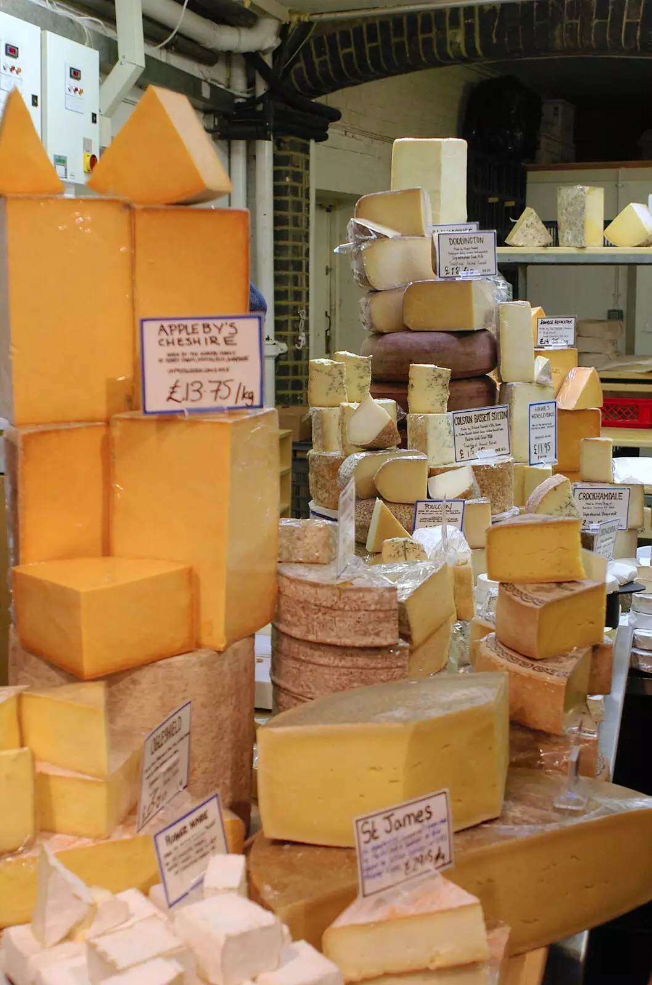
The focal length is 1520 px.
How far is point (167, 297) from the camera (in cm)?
200.9
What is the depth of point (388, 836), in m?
1.732
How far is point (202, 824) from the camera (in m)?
1.824
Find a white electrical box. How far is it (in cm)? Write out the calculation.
Pixel: (71, 106)
Opposite edges: (65, 39), (75, 182)
Span in pixels = √((75 − 65)² + (182 − 39)²) = 143 px
True span ≈ 36.6 cm
Distance from the camera = focal length × true span ÷ span in pixels = 1520 × 36.6 ÷ 143 = 389.0 cm
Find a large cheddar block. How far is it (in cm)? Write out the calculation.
Pixel: (383, 755)
Opposite edges: (259, 786), (505, 725)
Span in pixels = √((505 − 259)² + (786 − 725)²) = 253 px
True span ≈ 31.3 cm
Distance from the camera = focal length × true span ÷ span in pixels = 1520 × 31.3 ÷ 253 = 188.0 cm
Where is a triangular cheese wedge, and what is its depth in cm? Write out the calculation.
Pixel: (161, 156)
Opposite edges: (100, 157), (217, 155)
Span in pixels = √((217 − 100)² + (157 − 155)²) = 117 px
True span ≈ 15.4 cm
Distance from the camera = focal length × true span ÷ span in pixels = 1520 × 15.4 ÷ 117 = 200.1 cm
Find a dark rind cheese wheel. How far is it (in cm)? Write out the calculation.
Pixel: (431, 351)
Opposite edges: (361, 354), (495, 352)
Span in pixels = √((495 − 361)² + (354 − 352)²) = 134 px
True span ≈ 26.6 cm
Distance from the camera = focal length × true span ÷ span in pixels = 1520 × 26.6 ÷ 134 = 301.7 cm
